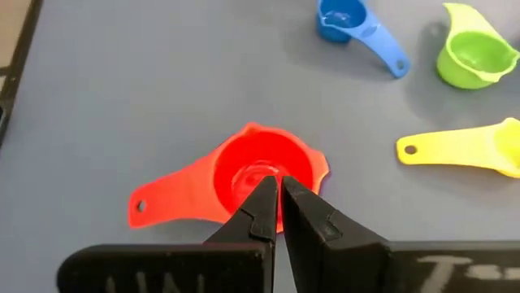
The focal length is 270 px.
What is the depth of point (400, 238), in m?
0.226
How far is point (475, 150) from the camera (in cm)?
24.0
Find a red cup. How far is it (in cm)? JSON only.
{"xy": [203, 191], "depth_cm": 18.5}
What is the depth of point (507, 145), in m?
0.247
